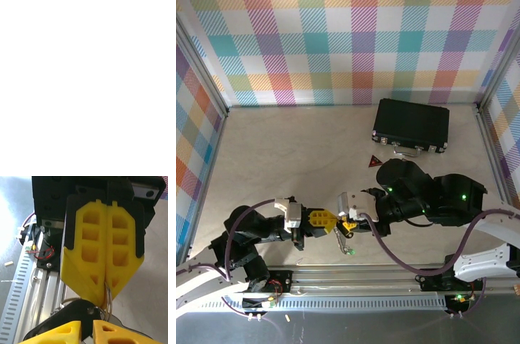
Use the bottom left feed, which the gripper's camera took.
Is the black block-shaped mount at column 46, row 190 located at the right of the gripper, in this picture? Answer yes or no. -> No
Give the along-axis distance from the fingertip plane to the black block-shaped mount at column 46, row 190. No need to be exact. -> The black block-shaped mount at column 46, row 190 is 7 centimetres ahead.
